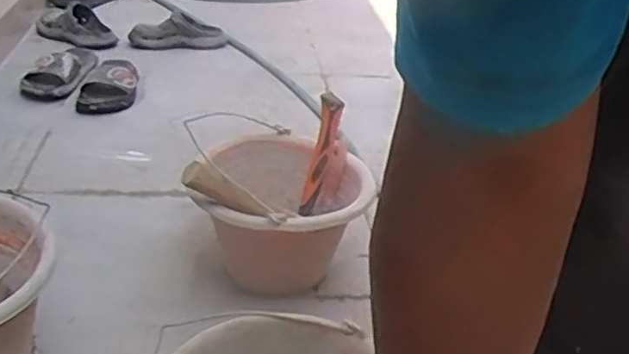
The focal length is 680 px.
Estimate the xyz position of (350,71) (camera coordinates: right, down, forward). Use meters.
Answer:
(0.089, -0.265, 1.692)

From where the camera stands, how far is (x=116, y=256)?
3.300ft

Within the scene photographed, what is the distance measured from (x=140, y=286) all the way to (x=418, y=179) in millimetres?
728

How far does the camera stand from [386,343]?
1.143 ft

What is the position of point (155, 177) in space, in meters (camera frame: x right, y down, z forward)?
(-0.282, 0.002, 1.198)

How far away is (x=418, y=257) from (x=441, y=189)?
37 millimetres

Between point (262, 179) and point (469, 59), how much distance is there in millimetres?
806

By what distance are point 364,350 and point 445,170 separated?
40.7cm

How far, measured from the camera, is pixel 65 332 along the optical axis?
0.864 metres

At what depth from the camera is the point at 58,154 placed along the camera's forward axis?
1.253 meters

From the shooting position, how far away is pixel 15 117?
1344 mm

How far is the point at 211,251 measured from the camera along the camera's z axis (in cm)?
102.3

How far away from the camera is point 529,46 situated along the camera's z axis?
0.223 m

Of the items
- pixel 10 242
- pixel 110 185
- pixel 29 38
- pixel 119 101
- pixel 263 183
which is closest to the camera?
pixel 10 242

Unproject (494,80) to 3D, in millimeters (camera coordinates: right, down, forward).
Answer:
(61, -33, 231)

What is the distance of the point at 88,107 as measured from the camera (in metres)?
1.399

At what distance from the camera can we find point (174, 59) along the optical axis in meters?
1.664

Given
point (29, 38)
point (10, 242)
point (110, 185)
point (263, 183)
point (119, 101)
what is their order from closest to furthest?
point (10, 242) → point (263, 183) → point (110, 185) → point (119, 101) → point (29, 38)

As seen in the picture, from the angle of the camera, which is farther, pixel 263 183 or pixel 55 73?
pixel 55 73

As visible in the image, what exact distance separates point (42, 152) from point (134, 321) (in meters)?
0.511

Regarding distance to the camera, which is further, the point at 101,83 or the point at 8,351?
the point at 101,83

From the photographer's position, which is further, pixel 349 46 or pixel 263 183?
pixel 349 46

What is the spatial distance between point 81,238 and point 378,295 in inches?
31.46
